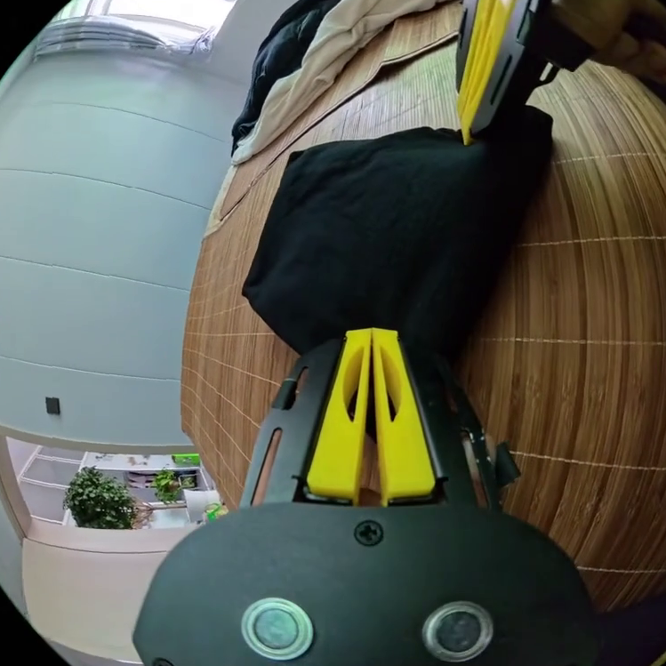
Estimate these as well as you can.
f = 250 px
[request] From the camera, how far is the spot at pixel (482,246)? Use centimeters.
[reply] 13cm.
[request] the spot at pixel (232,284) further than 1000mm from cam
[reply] Nope.
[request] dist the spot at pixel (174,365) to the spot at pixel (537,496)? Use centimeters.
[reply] 202cm.
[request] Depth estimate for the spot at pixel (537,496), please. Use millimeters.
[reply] 103mm.
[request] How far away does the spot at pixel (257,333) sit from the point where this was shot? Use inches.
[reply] 17in.
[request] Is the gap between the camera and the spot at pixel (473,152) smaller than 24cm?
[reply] Yep.
